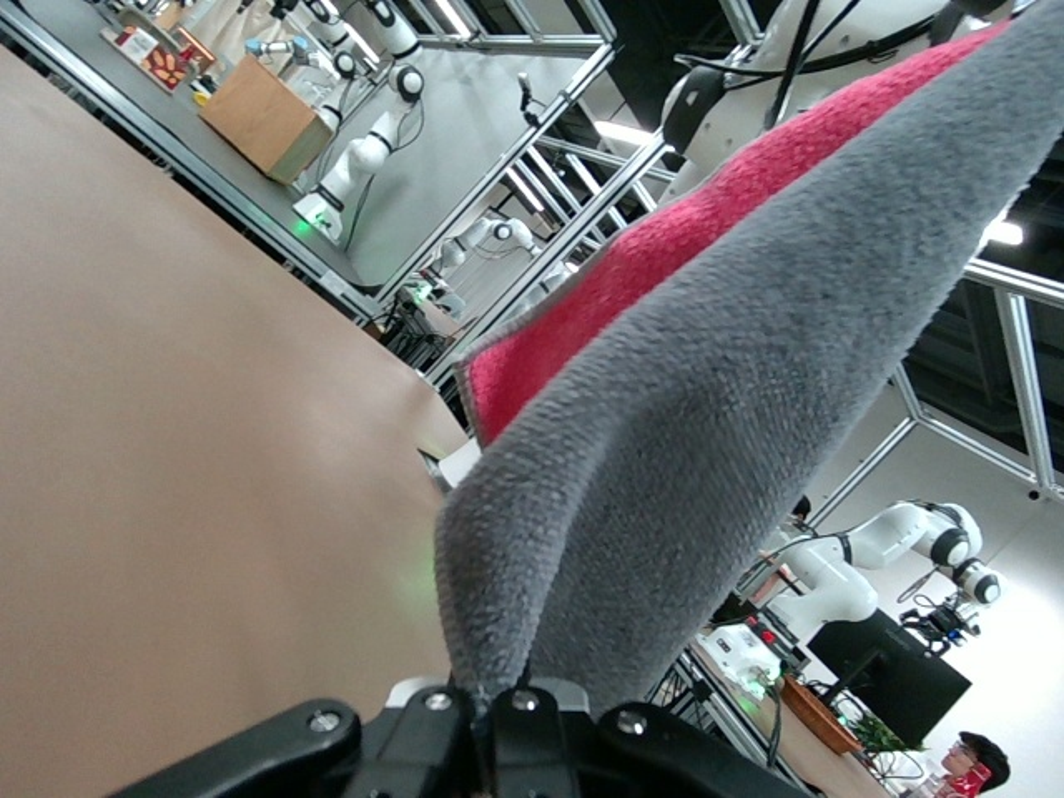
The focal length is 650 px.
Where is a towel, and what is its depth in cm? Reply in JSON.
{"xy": [748, 381], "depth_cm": 14.2}
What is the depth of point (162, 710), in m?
0.287
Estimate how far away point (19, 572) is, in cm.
28.9
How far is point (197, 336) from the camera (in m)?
0.687
